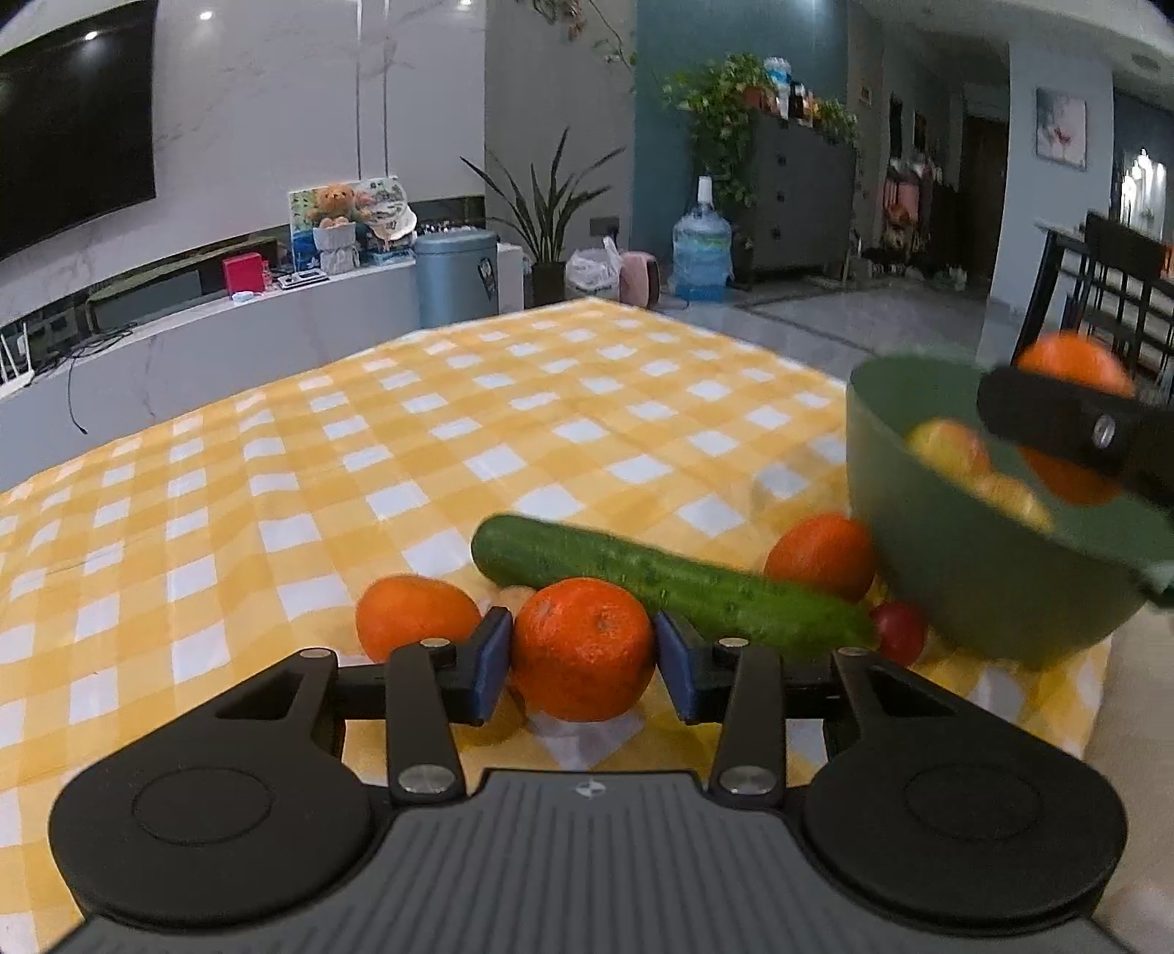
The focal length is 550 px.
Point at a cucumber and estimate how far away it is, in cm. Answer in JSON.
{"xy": [515, 551], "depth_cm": 21.2}
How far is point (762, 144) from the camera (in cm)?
221.8
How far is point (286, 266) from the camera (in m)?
1.49
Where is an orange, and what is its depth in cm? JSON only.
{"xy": [585, 647], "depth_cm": 12.7}
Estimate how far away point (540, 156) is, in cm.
189.8
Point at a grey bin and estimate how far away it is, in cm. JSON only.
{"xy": [454, 263], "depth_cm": 141.2}
